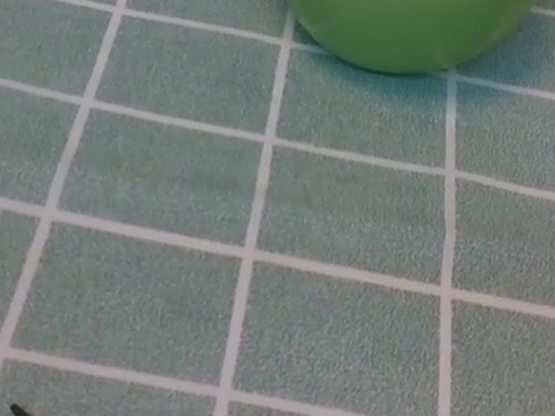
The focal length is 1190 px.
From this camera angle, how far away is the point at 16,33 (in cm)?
31.2

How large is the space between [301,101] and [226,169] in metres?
0.035

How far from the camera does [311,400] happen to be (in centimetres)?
25.2

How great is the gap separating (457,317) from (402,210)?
33 mm

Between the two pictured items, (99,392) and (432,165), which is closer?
(99,392)

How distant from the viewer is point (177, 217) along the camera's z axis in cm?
27.9

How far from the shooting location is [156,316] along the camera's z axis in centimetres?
25.9

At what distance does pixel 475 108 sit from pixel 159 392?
0.128 metres

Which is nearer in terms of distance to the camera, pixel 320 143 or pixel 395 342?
pixel 395 342

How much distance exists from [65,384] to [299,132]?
3.78 inches

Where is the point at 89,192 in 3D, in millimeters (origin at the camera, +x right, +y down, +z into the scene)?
(-44, -4, 279)

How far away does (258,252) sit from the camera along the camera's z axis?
27.6 cm

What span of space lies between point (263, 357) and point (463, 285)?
5.4cm

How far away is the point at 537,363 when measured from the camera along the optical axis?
269 millimetres

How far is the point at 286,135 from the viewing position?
0.997 feet

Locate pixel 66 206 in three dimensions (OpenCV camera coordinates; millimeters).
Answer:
(-49, 0, 276)

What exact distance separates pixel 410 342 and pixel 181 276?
2.09 inches

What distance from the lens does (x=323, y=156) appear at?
0.301 m

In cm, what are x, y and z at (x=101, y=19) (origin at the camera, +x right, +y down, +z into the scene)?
(-4.8, -5.1, 32.2)

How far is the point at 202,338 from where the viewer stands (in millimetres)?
258
